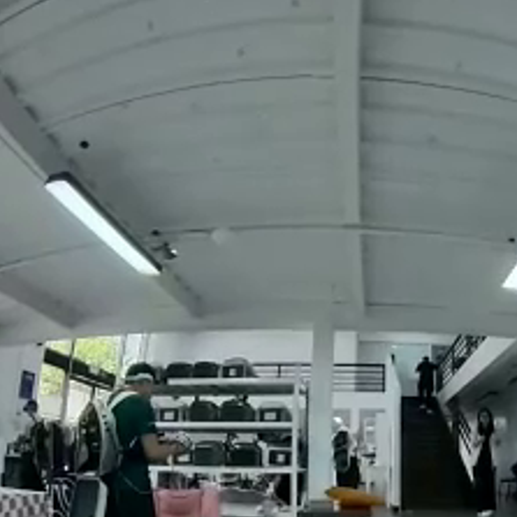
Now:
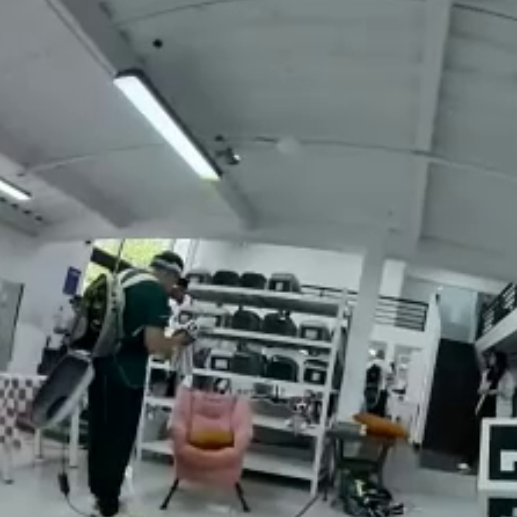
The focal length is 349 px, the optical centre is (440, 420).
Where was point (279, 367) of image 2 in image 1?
[242, 454]
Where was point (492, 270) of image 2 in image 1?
[440, 325]
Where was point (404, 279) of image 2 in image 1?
[358, 344]
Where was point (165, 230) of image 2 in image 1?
[115, 327]
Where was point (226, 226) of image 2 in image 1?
[173, 317]
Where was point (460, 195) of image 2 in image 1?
[396, 260]
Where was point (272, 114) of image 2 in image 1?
[204, 205]
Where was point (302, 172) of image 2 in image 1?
[241, 257]
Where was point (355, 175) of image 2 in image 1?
[293, 254]
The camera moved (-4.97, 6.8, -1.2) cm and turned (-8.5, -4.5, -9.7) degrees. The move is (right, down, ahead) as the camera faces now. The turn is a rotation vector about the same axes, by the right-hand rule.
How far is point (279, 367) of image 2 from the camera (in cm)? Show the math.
Match in image 1: (242, 454)
Lens distortion: too large to triangulate
Depth by eye ≈ 316.8 cm
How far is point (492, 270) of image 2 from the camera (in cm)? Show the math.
Match in image 1: (440, 325)
Lens distortion: too large to triangulate
Depth by eye ≈ 375.5 cm
